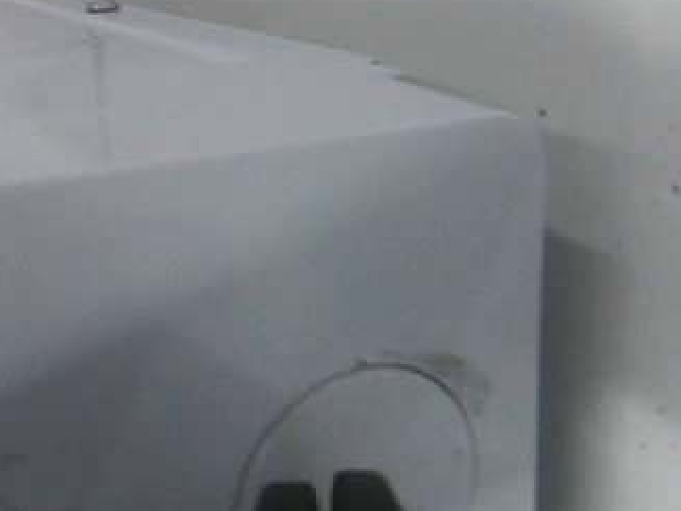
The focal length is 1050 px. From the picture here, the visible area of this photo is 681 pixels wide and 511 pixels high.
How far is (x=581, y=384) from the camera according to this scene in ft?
0.54

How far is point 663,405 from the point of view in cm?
15.1

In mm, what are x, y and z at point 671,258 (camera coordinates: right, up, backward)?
(45, 0, -146)

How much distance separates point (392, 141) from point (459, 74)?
0.06 meters

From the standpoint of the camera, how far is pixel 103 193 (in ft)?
0.36

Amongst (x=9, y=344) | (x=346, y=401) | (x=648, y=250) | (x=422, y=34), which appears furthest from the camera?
(x=422, y=34)

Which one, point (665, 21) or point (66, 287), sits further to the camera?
point (665, 21)

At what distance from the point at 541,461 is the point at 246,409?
73 mm

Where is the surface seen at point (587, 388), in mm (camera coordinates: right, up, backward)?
(38, -21, -165)

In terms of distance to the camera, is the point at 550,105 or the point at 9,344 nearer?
the point at 9,344

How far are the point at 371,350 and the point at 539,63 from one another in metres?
0.06

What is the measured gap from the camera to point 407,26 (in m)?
0.20

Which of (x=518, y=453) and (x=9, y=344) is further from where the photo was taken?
(x=518, y=453)

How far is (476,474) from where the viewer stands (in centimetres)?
14.1

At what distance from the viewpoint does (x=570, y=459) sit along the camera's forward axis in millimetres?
170

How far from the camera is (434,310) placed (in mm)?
132

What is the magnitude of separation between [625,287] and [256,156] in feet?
0.21

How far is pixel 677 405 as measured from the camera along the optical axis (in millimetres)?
149

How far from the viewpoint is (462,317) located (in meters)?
0.14

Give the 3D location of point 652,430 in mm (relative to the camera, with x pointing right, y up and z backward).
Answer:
(45, -25, -154)

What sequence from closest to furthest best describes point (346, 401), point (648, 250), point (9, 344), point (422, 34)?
point (9, 344), point (346, 401), point (648, 250), point (422, 34)
